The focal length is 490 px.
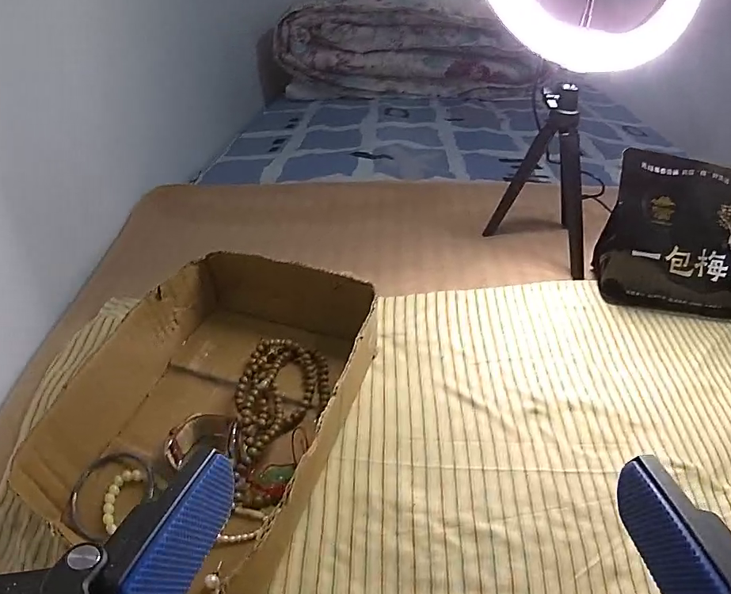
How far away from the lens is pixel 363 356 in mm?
347

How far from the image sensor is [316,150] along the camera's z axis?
0.85 meters

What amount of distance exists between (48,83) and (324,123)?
66.5 cm

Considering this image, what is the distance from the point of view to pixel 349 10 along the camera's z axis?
103.2cm

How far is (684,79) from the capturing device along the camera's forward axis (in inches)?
56.91

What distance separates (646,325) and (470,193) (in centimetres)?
31.8

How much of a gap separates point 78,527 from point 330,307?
25.7 cm

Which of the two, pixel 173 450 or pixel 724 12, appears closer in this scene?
pixel 173 450

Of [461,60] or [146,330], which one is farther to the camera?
[461,60]

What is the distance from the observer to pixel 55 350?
1.331 ft

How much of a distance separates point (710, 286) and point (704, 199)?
0.09 m

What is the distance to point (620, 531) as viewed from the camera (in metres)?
0.25

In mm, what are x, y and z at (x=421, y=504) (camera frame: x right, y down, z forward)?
(33, 129, 282)

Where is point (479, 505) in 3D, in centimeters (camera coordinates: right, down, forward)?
(6.9, 13.0, 27.9)

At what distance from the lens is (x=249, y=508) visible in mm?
274

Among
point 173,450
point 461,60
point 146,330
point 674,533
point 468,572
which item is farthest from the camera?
point 461,60

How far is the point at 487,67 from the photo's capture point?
1.12 meters

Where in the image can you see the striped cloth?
[499,423]
